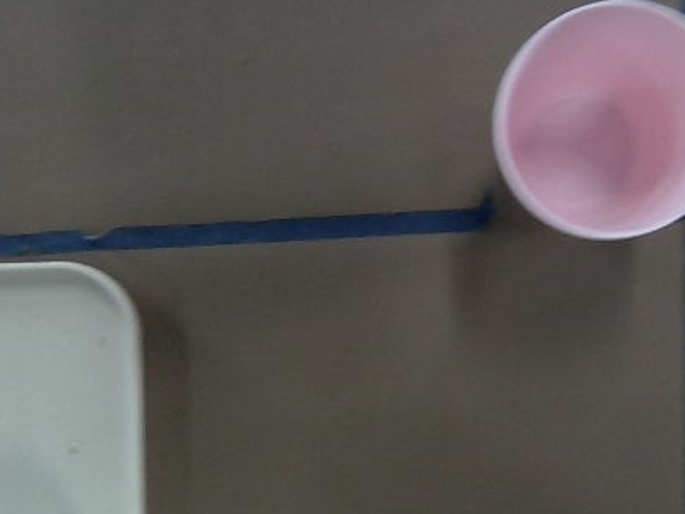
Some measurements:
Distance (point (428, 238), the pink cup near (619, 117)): 9.6 cm.
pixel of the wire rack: Not in this picture.
